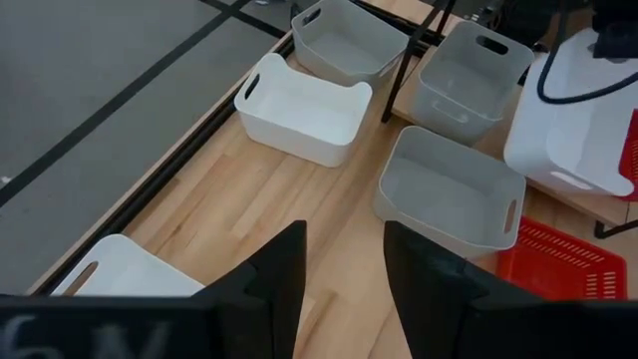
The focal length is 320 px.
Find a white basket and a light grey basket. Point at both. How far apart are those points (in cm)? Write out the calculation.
White basket: pixel (302, 113), depth ≈ 58.4 cm
Light grey basket: pixel (451, 192), depth ≈ 53.8 cm
Difference across the image ≈ 28.8 cm
Depth difference = 58.4 − 53.8 = 4.6 cm
Straight-line distance = √(difference across the image² + depth difference²) = √(28.8² + 4.6²) = 29.2 cm
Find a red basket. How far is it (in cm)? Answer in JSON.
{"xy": [552, 264], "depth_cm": 49.2}
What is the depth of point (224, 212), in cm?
49.2
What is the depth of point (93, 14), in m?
1.880
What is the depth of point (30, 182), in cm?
136.8
